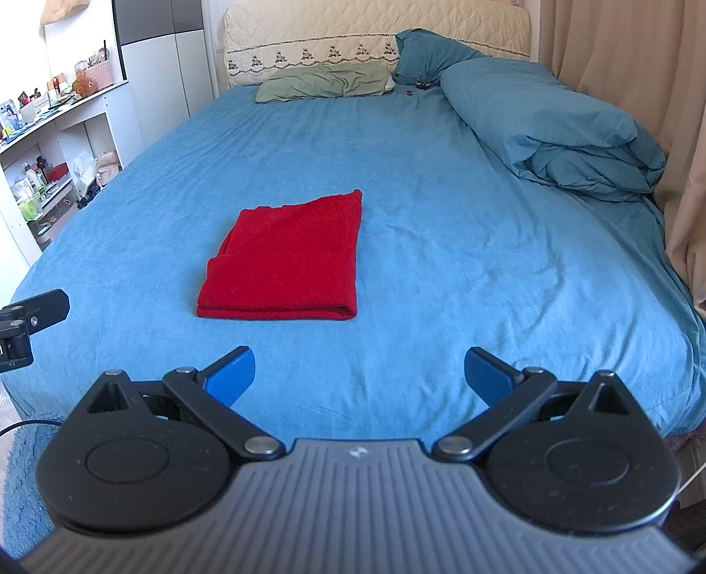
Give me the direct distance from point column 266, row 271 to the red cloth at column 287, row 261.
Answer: 0.036 m
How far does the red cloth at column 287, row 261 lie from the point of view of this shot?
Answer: 0.483 m
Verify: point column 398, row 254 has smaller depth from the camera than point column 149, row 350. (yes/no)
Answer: no
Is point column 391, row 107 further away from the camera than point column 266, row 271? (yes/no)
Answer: yes
